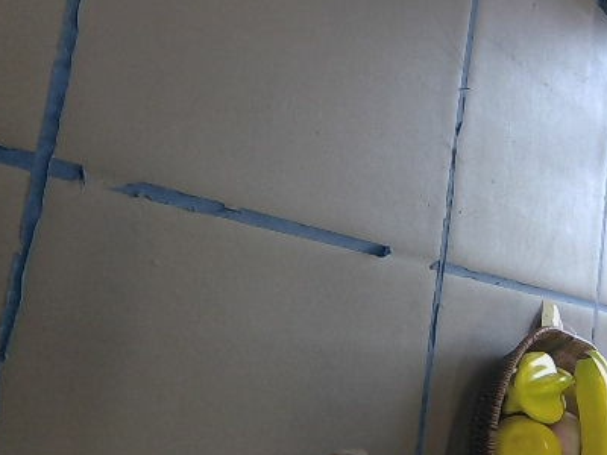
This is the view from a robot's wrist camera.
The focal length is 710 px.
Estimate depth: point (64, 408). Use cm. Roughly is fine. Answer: 39 centimeters.
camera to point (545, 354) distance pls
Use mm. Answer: Roughly 721 millimeters from the viewpoint.
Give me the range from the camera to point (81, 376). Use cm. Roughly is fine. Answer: Roughly 40 centimeters.
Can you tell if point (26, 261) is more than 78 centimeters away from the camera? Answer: no
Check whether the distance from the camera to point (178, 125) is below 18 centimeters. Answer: no
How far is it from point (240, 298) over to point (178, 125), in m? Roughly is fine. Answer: approx 0.12 meters
